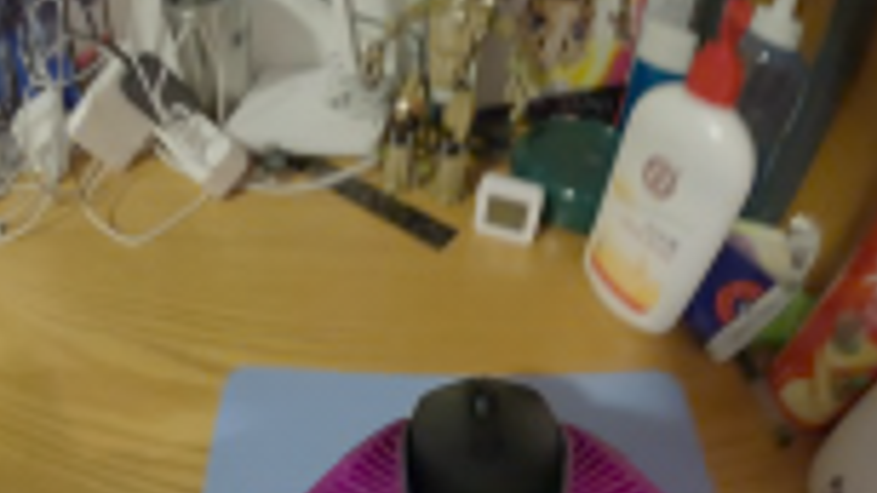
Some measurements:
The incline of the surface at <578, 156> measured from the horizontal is 2°.
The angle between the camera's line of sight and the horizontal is 45°.
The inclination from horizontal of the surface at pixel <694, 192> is 90°.
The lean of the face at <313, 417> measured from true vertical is 89°.
